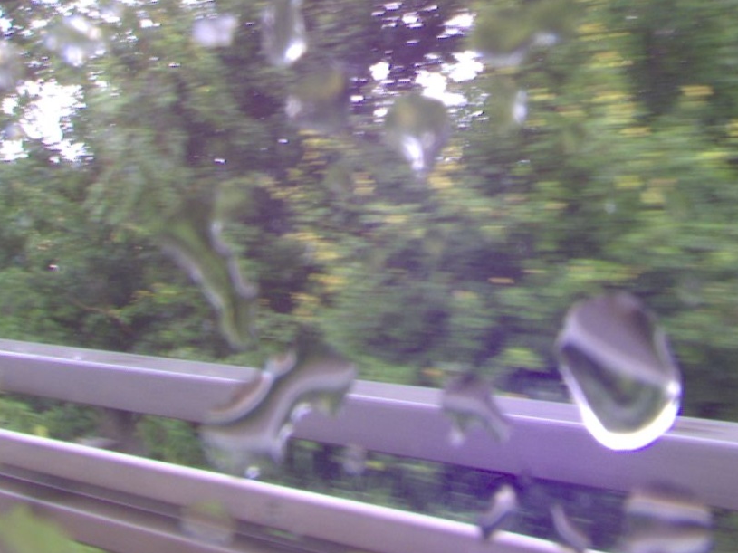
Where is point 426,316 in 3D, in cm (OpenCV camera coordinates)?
(32, 20, 478)

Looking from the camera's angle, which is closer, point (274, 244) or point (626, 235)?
point (626, 235)

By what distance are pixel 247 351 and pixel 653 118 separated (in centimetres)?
316

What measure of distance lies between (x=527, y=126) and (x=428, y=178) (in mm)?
604

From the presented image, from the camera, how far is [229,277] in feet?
17.8

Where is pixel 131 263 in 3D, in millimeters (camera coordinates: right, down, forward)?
(-1840, -105, 7084)

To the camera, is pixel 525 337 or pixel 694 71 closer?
pixel 525 337

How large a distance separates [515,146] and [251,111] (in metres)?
2.69

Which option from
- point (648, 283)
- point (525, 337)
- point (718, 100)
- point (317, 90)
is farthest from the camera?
point (317, 90)

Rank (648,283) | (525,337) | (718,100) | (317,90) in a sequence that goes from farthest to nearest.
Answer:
(317,90)
(718,100)
(525,337)
(648,283)

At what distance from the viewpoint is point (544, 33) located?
517 cm

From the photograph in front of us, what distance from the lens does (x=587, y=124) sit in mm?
4516

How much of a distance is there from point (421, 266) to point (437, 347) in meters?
0.68

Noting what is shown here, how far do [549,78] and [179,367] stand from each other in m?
3.85

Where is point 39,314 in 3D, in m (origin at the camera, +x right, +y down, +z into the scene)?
(-2.51, 0.27, 7.03)

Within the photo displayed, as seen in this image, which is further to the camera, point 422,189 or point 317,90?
point 317,90

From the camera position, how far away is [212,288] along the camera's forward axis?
20.0 ft

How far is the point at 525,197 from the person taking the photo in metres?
5.08

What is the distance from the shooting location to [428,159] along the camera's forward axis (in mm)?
4955

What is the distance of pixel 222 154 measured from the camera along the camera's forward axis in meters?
6.78

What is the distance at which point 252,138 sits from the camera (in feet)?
19.9

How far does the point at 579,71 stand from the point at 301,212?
7.03 feet

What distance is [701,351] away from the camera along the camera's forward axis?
4.02 meters
